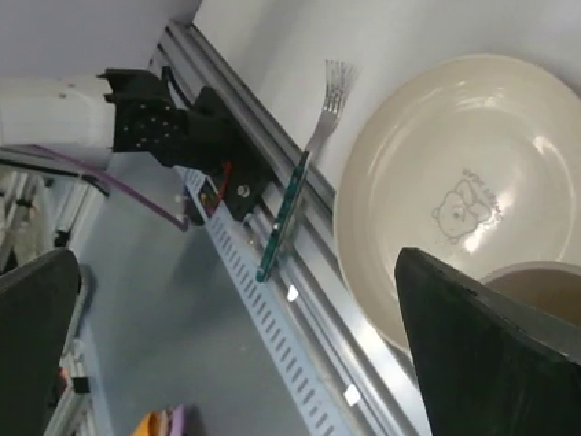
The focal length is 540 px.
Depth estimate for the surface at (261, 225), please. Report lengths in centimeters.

About 54.5 cm

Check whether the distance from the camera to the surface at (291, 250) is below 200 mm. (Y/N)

N

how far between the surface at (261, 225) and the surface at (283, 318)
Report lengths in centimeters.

About 9.9 cm

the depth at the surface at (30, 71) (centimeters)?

About 75.8 cm

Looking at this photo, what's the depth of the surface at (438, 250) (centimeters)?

About 38.4 cm

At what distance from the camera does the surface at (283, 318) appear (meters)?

About 0.500 m

